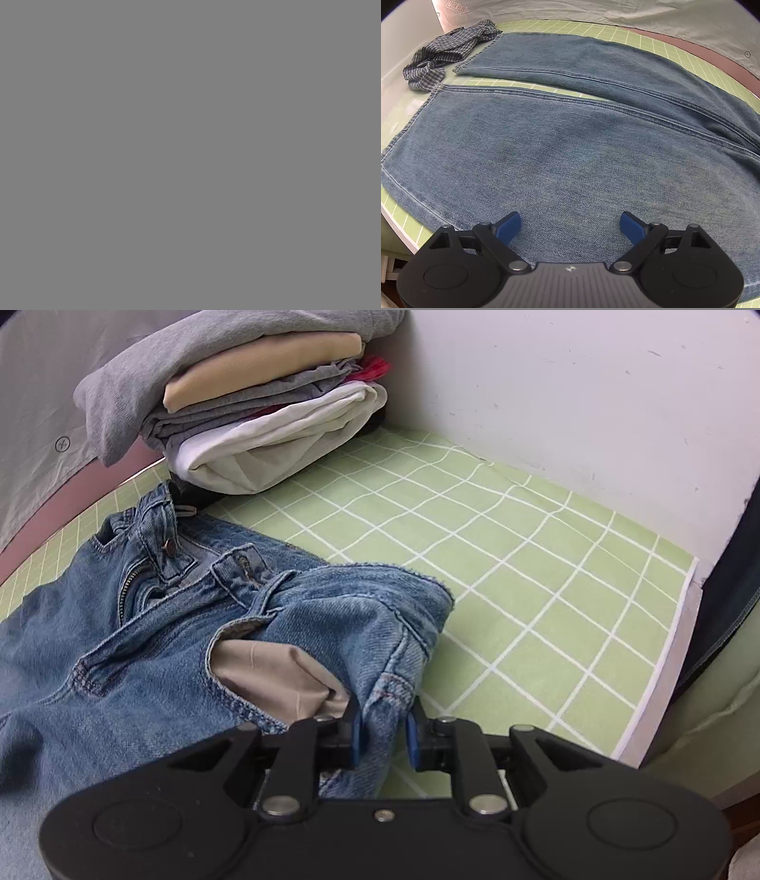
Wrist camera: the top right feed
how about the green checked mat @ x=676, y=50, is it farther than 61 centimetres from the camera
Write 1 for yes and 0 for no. 0
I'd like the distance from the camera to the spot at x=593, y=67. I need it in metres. Close to 0.259 metres.
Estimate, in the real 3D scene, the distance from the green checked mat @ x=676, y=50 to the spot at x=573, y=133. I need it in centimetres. They're about 46.7 centimetres apart.
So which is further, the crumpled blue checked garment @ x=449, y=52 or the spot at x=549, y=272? The crumpled blue checked garment @ x=449, y=52 is the farther one.
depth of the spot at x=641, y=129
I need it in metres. Around 0.197 metres.
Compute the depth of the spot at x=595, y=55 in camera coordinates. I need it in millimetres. Roughly 279 millimetres from the viewpoint.
